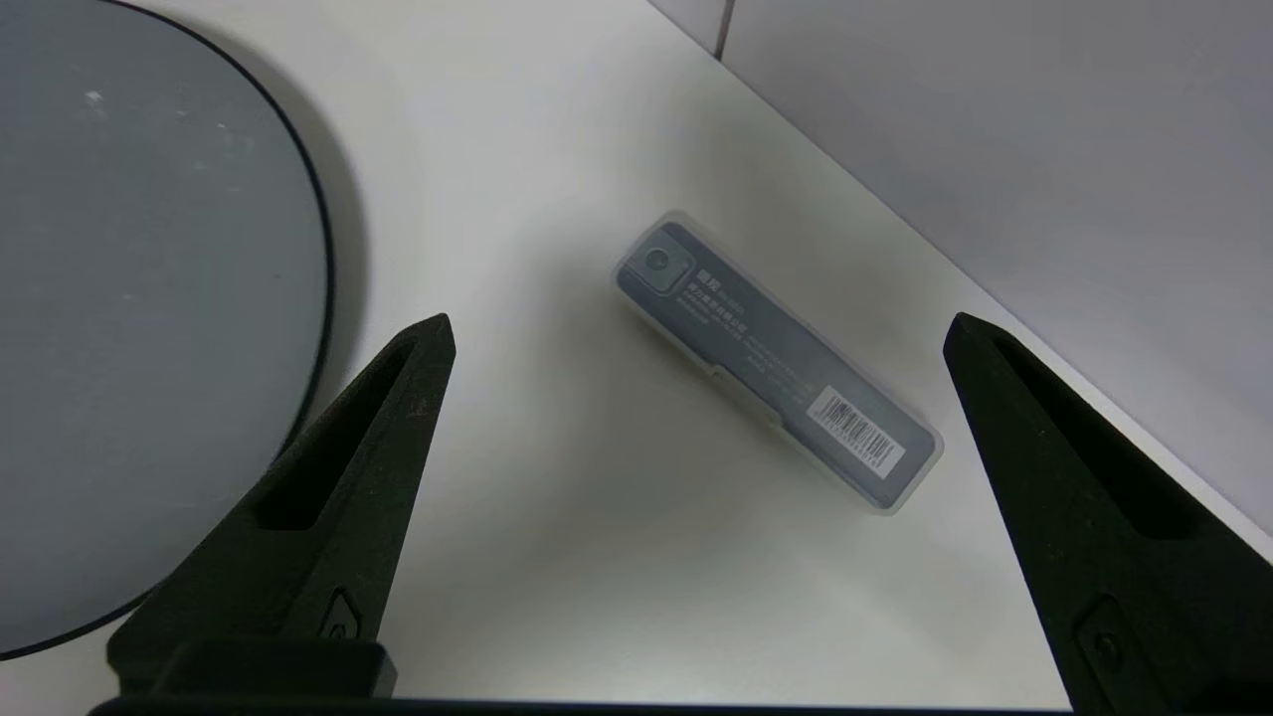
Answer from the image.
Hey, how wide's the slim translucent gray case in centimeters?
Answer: 3.4 cm
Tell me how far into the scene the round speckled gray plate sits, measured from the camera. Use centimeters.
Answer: 23.7 cm
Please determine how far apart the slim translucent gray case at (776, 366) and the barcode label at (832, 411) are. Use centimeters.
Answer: 2.4 cm
